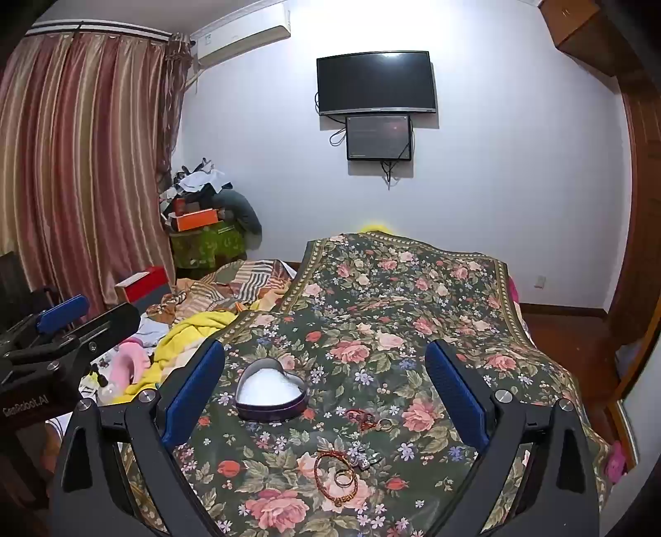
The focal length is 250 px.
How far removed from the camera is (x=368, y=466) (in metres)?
0.23

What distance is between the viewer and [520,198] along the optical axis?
1197mm

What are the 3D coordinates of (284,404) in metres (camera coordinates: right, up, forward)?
(-0.048, -0.167, 0.293)

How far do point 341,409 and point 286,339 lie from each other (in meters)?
0.18

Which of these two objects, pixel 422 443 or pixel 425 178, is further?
pixel 425 178

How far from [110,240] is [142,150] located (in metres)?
0.72

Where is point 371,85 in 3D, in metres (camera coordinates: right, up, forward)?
(0.300, 1.137, 1.220)

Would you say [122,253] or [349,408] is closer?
[349,408]

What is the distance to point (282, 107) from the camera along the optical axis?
150.7cm

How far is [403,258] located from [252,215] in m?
1.25

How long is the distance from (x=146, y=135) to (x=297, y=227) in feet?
4.79

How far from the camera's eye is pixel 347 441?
10.47 inches

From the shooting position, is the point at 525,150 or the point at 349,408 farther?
the point at 525,150

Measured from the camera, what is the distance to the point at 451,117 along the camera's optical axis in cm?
118.5

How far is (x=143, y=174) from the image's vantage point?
57.43 inches

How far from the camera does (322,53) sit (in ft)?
4.15

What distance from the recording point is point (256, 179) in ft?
5.80
